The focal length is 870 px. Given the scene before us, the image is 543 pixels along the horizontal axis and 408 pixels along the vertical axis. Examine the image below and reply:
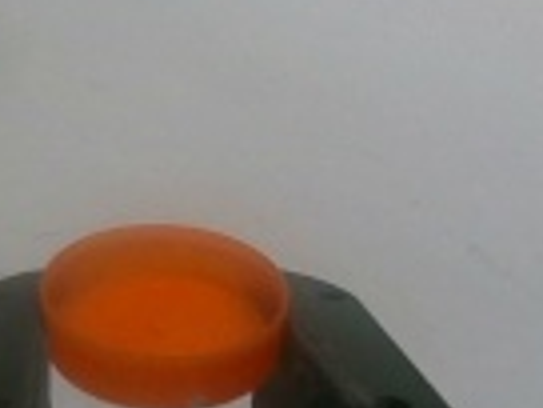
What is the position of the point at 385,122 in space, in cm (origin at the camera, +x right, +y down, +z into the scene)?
(3.3, -2.5, 28.8)

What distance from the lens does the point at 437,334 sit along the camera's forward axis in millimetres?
215

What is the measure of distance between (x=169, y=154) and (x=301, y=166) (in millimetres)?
38

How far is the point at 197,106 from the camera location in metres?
0.28

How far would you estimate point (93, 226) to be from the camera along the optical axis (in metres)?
0.23

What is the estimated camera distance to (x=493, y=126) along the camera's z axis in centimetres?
29.4

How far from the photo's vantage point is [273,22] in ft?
1.10

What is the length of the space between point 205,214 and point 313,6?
0.14 meters

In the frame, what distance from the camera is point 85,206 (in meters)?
0.23

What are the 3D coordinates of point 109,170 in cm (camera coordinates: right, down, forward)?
(-4.6, -1.0, 24.8)

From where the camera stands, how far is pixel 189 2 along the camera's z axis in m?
0.34

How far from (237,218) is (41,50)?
0.353 feet

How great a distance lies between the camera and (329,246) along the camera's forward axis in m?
0.23

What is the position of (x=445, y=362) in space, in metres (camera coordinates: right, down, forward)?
(0.038, 0.036, 0.208)

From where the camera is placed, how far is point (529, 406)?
20.1cm
